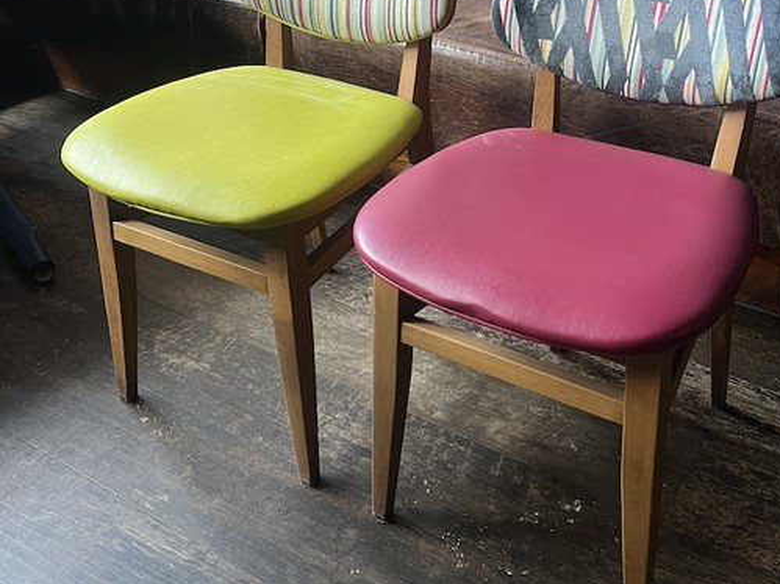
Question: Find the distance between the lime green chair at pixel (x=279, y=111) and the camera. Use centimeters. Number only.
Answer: 168.8

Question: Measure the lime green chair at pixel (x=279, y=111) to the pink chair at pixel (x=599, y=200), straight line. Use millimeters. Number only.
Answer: 507

